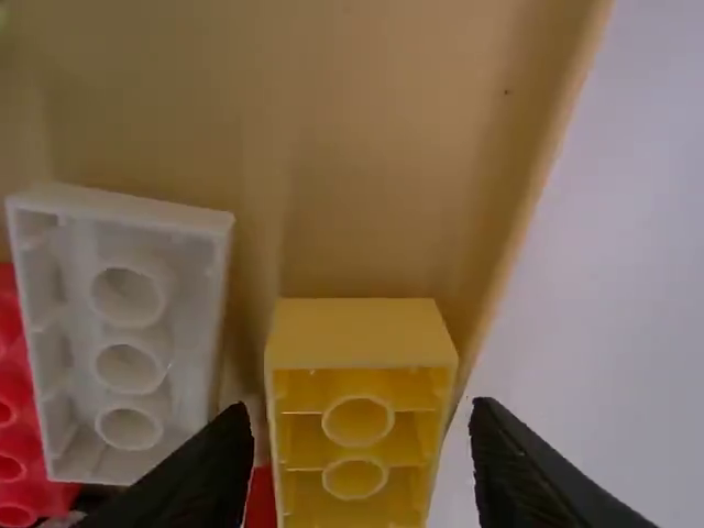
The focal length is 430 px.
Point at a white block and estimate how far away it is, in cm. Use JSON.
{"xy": [129, 330], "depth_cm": 8.0}
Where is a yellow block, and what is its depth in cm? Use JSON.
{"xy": [362, 332], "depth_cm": 7.6}
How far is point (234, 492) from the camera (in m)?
0.08
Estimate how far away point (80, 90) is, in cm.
6.9
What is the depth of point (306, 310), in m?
0.08
